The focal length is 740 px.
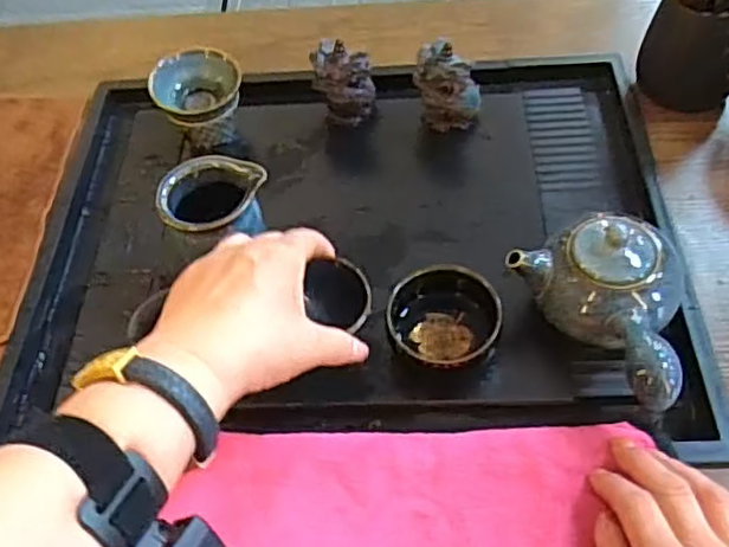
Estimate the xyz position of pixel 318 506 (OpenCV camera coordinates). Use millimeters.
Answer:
(-27, 136, 437)

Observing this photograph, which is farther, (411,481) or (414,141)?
(414,141)

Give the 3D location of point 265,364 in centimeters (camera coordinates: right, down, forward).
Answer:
(-4.9, 4.5, 36.8)

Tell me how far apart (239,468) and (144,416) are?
0.147 metres

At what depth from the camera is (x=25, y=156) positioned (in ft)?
2.128

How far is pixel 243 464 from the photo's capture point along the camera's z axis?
0.453m

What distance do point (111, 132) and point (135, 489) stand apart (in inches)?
18.00

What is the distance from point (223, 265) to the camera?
402 millimetres

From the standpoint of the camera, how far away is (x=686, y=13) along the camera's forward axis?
1.883 feet

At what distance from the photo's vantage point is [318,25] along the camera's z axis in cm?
73.0

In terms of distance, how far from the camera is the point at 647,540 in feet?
1.227

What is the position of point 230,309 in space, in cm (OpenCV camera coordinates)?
(-6.7, 1.8, 37.0)

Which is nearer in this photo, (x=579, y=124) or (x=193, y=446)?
(x=193, y=446)

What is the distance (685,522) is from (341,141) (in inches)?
17.06

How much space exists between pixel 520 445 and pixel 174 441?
216mm

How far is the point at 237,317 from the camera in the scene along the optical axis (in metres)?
0.367

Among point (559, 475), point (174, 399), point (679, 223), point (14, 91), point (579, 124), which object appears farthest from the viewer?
point (14, 91)

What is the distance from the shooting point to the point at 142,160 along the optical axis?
25.46 inches

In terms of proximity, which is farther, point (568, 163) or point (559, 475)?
point (568, 163)

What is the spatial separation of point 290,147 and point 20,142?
0.798ft

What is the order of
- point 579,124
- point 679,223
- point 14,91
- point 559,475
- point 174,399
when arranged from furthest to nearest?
1. point 14,91
2. point 579,124
3. point 679,223
4. point 559,475
5. point 174,399

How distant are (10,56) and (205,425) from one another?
22.58 inches

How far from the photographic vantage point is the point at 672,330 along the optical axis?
498mm
